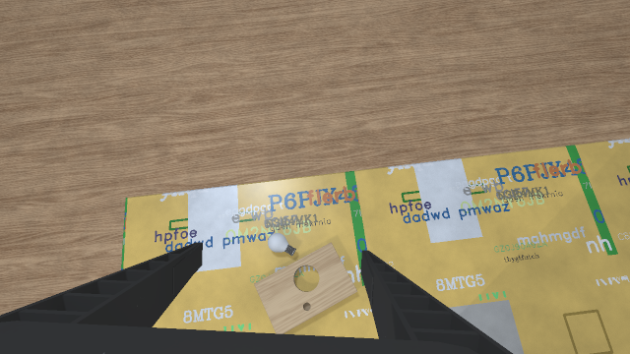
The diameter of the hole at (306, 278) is 3 cm.
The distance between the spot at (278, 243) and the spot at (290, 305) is 8 cm.
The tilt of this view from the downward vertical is 18°.
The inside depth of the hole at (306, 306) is 1 cm.
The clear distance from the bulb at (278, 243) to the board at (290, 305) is 1 cm.
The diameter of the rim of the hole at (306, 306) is 1 cm.
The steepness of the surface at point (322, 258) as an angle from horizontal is 0°.
